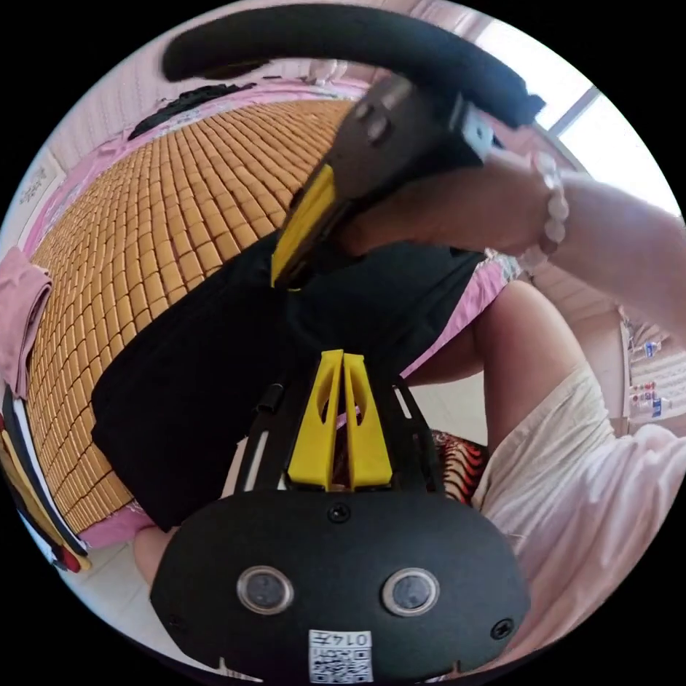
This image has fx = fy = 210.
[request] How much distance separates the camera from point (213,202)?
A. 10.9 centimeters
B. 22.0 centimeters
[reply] B
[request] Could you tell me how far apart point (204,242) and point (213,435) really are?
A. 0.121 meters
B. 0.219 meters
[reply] B
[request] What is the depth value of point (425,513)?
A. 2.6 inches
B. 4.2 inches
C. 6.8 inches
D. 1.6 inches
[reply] D
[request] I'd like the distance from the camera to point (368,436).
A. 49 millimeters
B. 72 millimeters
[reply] B
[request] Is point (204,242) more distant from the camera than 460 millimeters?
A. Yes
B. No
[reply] B
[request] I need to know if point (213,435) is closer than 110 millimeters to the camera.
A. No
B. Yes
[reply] A
